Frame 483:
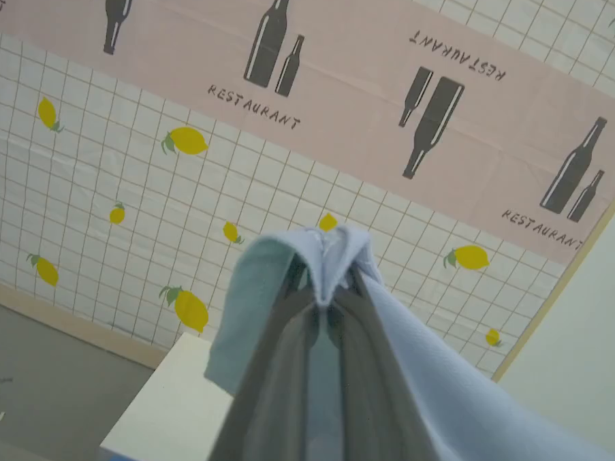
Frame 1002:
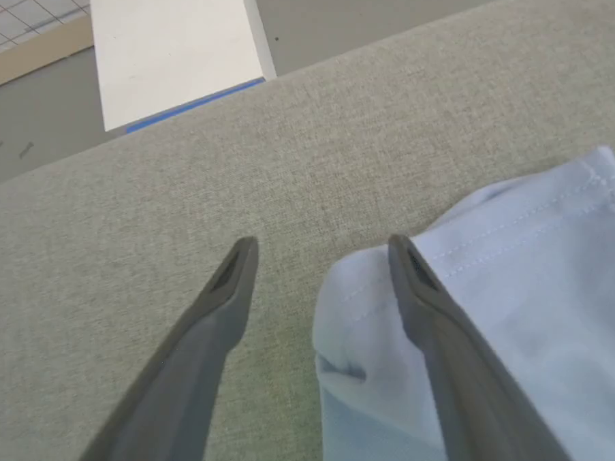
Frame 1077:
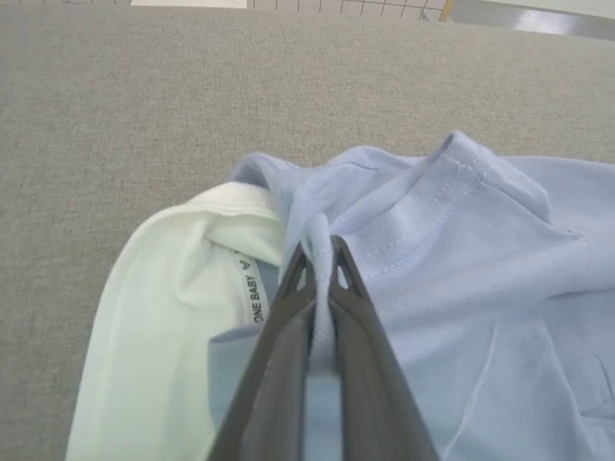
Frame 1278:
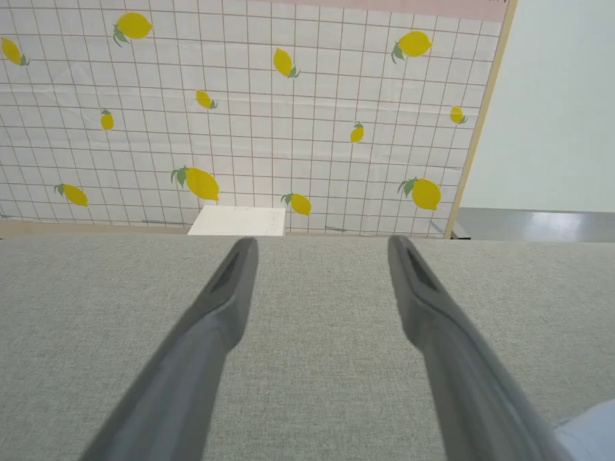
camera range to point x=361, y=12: 67 centimetres
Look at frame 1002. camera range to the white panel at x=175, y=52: 43 centimetres
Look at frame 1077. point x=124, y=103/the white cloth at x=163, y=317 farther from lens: point x=124, y=103
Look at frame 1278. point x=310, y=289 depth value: 30 centimetres
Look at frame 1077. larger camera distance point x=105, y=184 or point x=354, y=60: point x=354, y=60
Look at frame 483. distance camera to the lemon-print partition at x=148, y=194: 66 centimetres
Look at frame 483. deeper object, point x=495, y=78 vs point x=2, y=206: point x=2, y=206
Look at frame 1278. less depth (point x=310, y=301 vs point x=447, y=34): point x=310, y=301
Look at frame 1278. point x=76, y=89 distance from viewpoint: 73 centimetres
